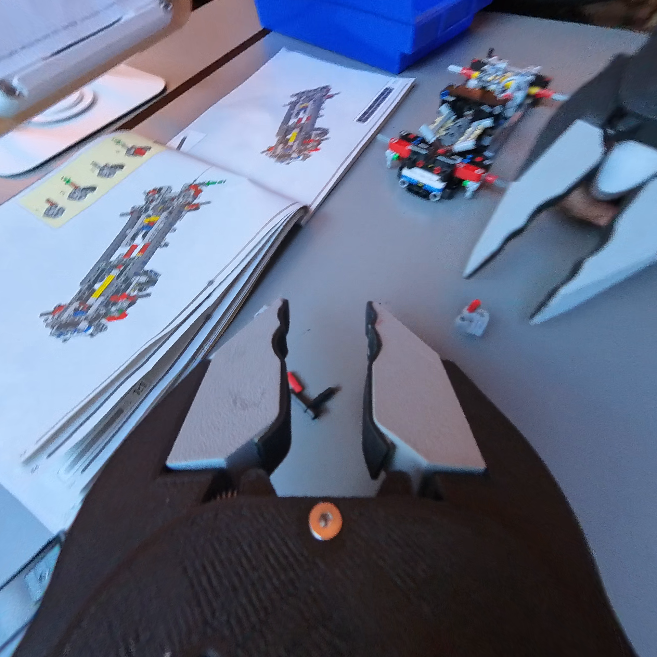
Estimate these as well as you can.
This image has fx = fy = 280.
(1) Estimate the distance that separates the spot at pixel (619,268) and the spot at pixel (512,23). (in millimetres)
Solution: About 517 mm.
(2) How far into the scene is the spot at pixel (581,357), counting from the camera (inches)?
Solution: About 7.2 in.
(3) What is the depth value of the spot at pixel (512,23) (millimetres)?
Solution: About 415 mm from the camera.
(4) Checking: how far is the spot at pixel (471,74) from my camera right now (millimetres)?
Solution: Close to 320 mm.
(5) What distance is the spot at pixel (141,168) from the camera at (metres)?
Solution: Roughly 0.242 m.
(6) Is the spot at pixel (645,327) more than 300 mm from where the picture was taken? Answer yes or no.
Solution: no
